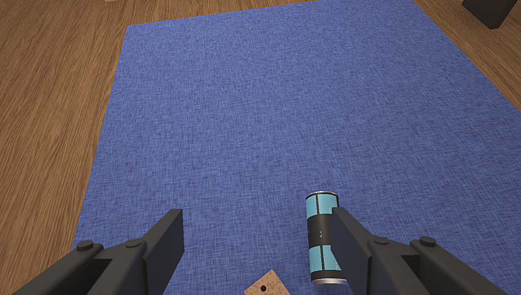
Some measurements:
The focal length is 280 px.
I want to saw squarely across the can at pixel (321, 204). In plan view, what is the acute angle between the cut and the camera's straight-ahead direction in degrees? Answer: 88°.
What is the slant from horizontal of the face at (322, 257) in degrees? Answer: 27°.
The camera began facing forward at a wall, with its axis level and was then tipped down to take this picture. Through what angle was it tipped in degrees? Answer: 54°.
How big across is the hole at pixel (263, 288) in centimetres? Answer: 0.8 centimeters.
